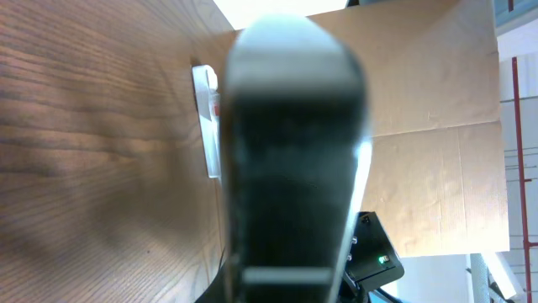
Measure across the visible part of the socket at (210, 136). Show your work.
True size ~ 20.8 cm
Opposite edges: (203, 64), (215, 177)
Size in the image = sqrt((215 - 203)**2 + (177 - 64)**2) = 114 px
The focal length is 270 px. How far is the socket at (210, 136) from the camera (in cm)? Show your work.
Depth = focal length * true size / size in the image = 270 * 20.8 / 114 = 49.3 cm
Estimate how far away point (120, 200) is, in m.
0.266
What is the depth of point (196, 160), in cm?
46.6
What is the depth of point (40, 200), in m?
0.186
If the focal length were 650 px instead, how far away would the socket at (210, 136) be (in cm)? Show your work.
Depth = focal length * true size / size in the image = 650 * 20.8 / 114 = 118.6 cm
